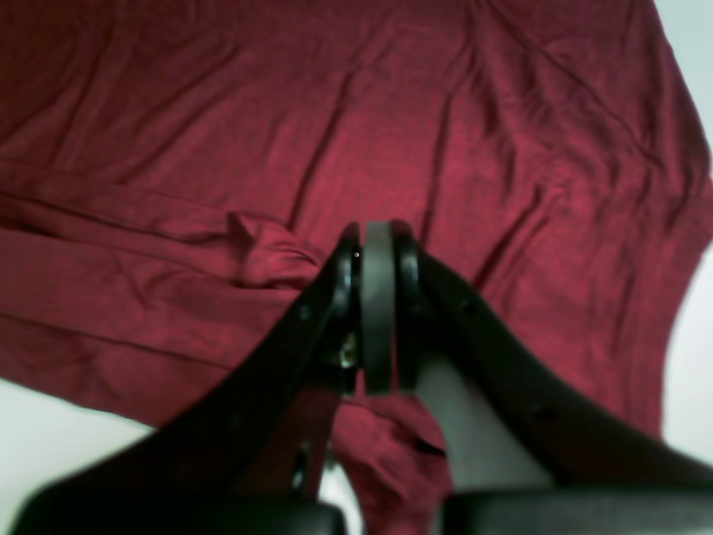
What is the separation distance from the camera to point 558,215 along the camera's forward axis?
25.1cm

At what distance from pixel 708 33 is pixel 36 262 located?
1.608 ft

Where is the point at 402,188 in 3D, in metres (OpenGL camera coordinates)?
(0.030, 0.051, -0.259)

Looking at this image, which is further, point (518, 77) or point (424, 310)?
point (518, 77)

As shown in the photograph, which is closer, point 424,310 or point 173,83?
point 424,310

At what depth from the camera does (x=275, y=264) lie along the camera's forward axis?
251 mm

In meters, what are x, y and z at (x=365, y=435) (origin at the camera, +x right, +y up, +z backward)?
(0.006, -0.097, -0.236)

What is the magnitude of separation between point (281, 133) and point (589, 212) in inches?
8.07

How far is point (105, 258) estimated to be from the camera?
0.837 feet

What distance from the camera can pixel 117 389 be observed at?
9.43 inches

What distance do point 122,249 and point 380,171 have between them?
0.540 ft

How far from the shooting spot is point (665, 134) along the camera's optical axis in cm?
26.2

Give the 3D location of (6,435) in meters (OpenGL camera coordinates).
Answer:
(-0.191, -0.092, -0.234)

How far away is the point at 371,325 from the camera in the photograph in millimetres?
94

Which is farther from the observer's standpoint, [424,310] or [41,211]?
[41,211]

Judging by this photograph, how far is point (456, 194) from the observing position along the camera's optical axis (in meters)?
0.26

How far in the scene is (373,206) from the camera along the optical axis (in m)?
0.26

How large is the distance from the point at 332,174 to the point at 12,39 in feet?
0.78

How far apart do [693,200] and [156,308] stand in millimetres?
347

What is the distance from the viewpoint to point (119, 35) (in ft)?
0.95

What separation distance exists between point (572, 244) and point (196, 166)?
242 mm
